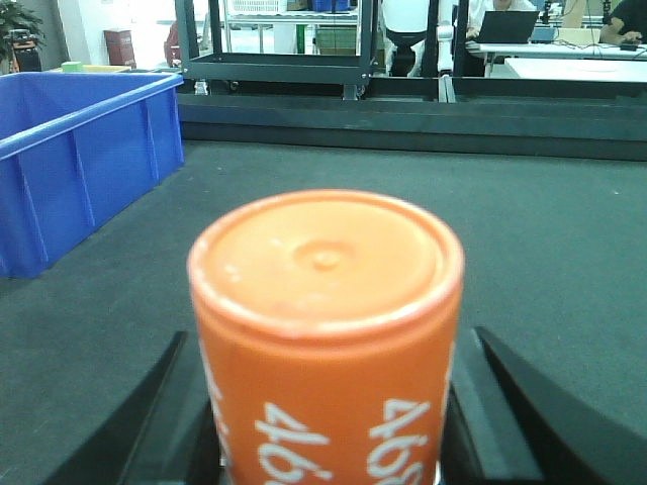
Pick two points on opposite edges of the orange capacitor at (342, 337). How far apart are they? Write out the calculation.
Actual size ~ 4.1 cm
Opposite edges: (199, 337), (455, 337)
Size in the image = 455 - 199 = 256 px
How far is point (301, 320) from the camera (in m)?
0.069
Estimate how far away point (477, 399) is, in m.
0.089
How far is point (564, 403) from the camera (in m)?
0.078
